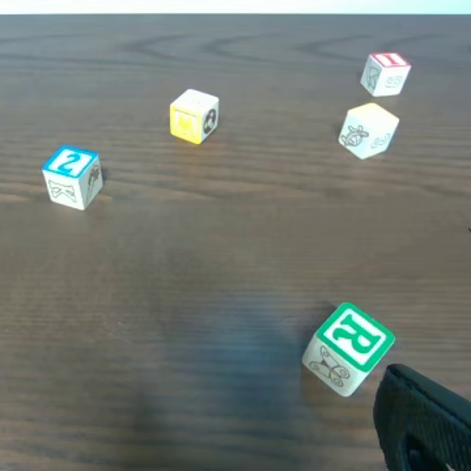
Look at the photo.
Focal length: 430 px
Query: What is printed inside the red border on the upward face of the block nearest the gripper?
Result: The border on that face is green rather than red, and the letter R is printed inside it.
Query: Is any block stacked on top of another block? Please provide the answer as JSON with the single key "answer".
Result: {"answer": "no"}
Query: Looking down from my wrist, is the green block at (x=348, y=347) off to my left?
Result: No.
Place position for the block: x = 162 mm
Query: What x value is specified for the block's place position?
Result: The specified x value for the block's place position is 162 mm.
Query: Could you estimate how far the green block at (x=348, y=347) is from the camera?
Result: ~8.0 in.
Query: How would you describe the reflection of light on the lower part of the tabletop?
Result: A soft, diffuse bluish sheen
